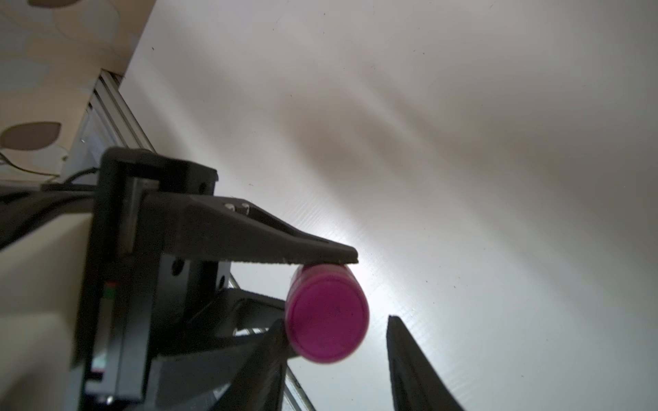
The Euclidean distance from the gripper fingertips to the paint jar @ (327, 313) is 0.01 meters.
